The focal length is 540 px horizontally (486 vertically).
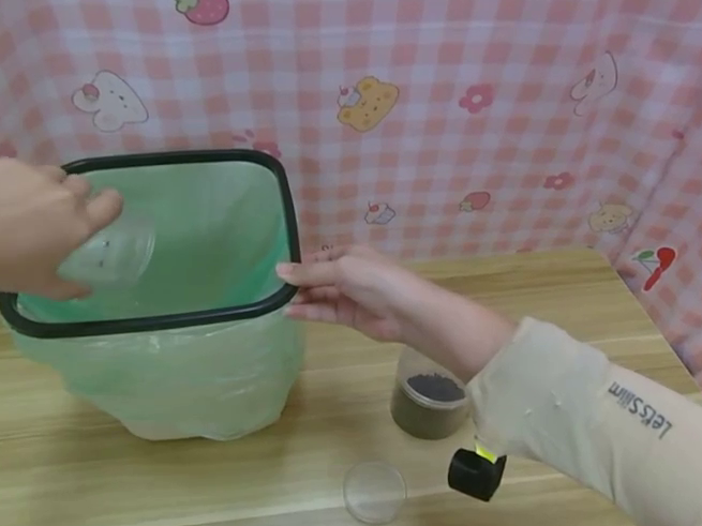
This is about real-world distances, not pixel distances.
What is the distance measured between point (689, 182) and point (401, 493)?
503 millimetres

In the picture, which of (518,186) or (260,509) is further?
(518,186)

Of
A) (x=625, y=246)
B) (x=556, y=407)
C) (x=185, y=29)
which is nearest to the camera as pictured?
(x=556, y=407)

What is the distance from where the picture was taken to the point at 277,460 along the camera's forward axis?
0.569m

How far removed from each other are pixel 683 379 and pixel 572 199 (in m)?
0.281

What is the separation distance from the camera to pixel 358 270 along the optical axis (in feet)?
1.185

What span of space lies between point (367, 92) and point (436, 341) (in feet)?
1.080

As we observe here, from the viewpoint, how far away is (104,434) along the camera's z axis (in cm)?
57.8

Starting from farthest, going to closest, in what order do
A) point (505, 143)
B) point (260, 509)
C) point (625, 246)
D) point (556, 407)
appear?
point (625, 246), point (505, 143), point (260, 509), point (556, 407)

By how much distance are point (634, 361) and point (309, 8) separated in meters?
0.591

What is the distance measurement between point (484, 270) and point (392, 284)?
1.565ft

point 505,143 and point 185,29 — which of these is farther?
point 505,143

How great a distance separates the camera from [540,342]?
0.302 metres

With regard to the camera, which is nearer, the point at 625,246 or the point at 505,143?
the point at 505,143

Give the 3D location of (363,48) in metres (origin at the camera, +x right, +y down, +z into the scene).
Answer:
(0.011, -0.228, 0.511)

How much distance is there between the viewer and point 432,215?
0.720m

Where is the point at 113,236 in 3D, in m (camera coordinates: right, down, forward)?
(-0.231, -0.029, 0.512)

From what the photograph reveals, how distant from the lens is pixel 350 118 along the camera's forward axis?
0.571 m

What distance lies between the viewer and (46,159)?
0.542 m

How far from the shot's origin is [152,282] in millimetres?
544

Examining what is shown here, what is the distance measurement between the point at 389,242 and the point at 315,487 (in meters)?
0.366

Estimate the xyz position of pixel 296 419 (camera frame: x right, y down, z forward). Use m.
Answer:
(-0.061, 0.196, 0.602)

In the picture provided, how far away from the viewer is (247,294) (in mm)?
538
